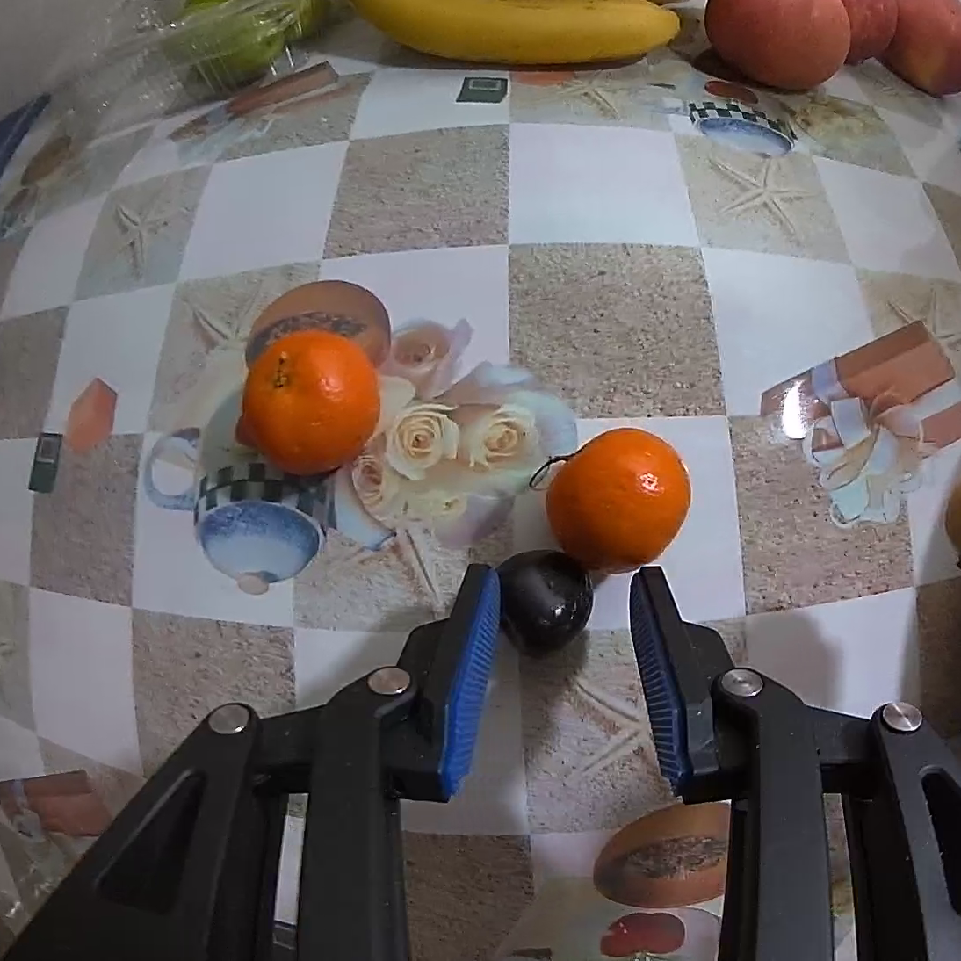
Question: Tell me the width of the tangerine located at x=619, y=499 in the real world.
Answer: 1.4 inches

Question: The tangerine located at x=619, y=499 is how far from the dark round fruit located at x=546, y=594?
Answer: 1.2 inches

